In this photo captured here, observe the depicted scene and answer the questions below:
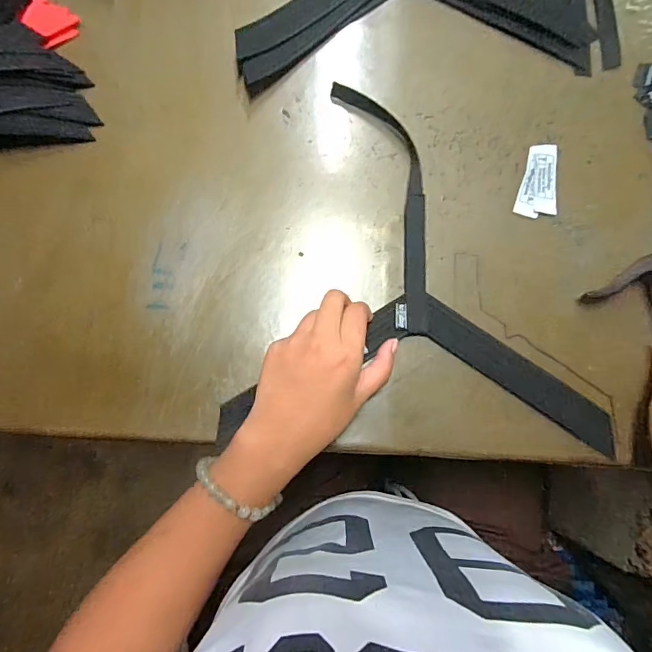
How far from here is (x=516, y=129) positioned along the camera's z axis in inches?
16.18

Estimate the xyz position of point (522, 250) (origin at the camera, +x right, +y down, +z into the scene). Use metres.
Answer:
(0.170, -0.065, 0.392)

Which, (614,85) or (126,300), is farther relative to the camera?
(614,85)

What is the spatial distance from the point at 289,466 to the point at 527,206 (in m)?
0.30

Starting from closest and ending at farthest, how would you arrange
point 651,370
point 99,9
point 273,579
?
point 273,579, point 651,370, point 99,9

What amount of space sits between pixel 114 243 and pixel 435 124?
0.980ft

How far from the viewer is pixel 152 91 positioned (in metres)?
0.40

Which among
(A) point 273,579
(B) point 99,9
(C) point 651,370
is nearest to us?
(A) point 273,579

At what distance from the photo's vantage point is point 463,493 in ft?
1.61

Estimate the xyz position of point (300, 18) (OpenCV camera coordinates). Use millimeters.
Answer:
(-23, -282, 417)

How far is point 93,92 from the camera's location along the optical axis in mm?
397

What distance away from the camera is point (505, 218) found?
398 millimetres

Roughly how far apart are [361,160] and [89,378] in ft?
0.96

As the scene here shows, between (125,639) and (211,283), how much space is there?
9.95 inches

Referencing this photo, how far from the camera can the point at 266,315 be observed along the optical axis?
1.232ft

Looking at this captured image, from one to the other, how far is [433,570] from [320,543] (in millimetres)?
78

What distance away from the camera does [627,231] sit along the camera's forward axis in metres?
0.40

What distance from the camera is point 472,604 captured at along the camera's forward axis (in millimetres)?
249

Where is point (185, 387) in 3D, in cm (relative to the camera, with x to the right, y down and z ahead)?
(-11.3, 5.0, 36.6)

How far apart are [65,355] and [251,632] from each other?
0.838 feet

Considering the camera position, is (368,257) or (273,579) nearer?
(273,579)

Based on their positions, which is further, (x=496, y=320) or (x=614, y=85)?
(x=614, y=85)

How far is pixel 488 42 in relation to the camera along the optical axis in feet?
1.38
